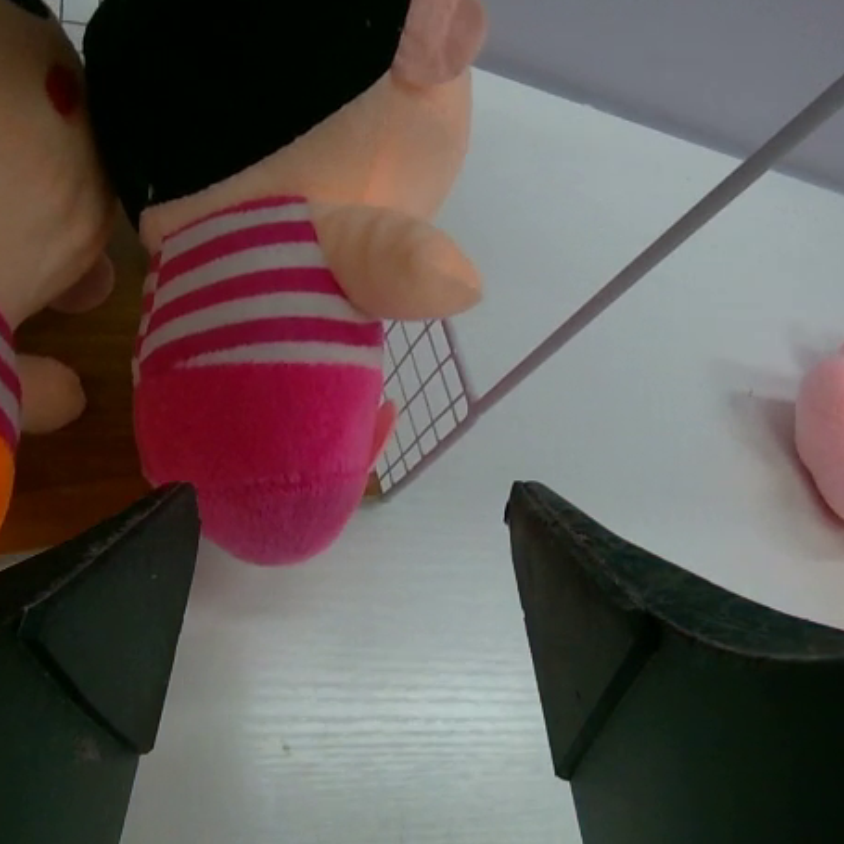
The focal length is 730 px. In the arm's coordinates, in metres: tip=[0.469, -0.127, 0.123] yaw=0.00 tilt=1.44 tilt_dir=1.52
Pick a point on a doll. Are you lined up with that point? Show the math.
Doll: at (284, 104)
Spot straight below the gripper: (314, 540)
Offset right in the image ~ -0.027 m
Offset up in the image ~ 0.082 m
Image right, in the arm's axes = (cos(yaw), sin(yaw)) = (cos(0.00), sin(0.00)) = (1.000, 0.000)
Image up, in the arm's axes = (-sin(yaw), cos(yaw)) = (0.000, 1.000)
Move = offset right * image right + offset up * image up = -0.027 * (1.000, 0.000) + 0.082 * (0.000, 1.000) = (-0.027, 0.082) m
Goal = tip + move = (0.469, -0.127) + (-0.027, 0.082) = (0.442, -0.045) m
Distance to move = sqrt((-0.027)**2 + 0.082**2) = 0.086 m
Lined up (within 0.02 m)? 0.086 >= 0.02, so no
